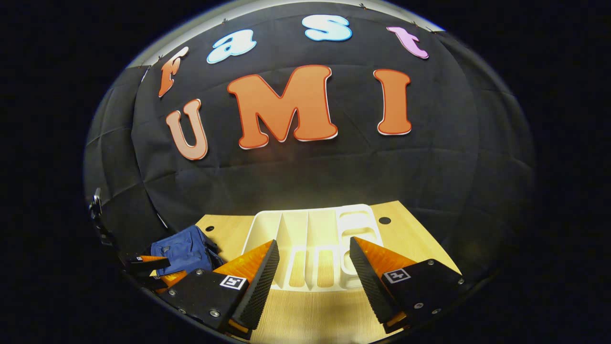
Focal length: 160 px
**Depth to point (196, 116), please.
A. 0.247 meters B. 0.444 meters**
B

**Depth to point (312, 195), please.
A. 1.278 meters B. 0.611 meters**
B

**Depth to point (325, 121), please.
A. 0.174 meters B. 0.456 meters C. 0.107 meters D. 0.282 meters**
B

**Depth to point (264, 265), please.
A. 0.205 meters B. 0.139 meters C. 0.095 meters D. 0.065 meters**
C

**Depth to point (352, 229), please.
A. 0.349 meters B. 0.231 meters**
A

